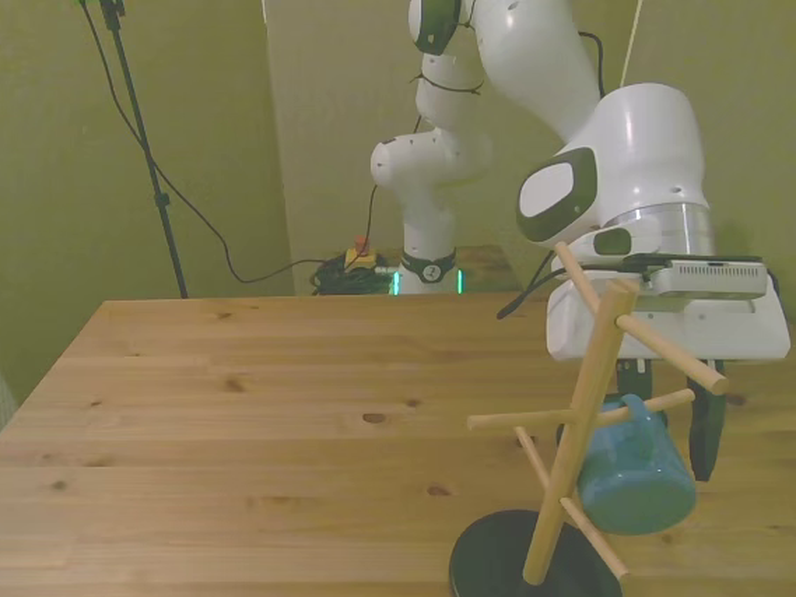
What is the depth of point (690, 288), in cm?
46.5
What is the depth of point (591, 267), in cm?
45.6
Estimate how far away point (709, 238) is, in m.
0.451
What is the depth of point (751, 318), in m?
0.461
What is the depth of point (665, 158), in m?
0.462
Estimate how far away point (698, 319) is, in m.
0.459
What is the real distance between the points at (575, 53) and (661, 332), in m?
0.354
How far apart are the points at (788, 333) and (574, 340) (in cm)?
18.2
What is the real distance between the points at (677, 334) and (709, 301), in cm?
4.5
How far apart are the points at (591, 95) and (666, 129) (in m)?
0.200
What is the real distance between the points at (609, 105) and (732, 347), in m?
0.240
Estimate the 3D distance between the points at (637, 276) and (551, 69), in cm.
30.2
